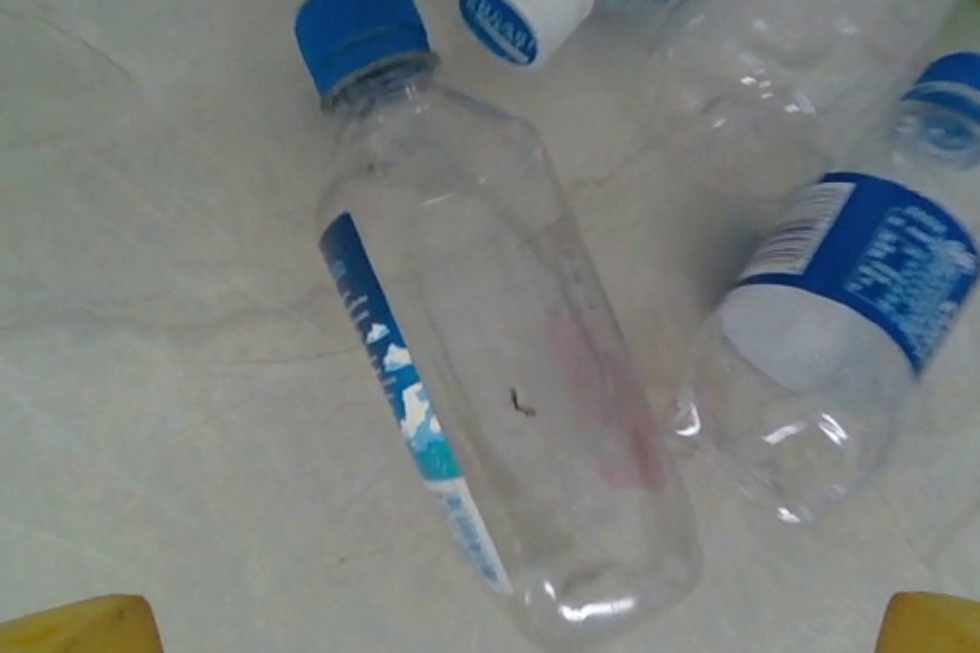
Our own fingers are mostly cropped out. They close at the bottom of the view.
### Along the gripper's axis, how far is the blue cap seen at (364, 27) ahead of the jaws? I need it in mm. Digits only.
121

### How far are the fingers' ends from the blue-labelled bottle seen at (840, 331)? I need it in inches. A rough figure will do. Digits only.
5

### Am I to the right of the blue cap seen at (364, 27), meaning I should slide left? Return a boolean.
true

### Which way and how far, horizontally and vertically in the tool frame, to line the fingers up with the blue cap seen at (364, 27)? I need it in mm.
35 left and 64 up

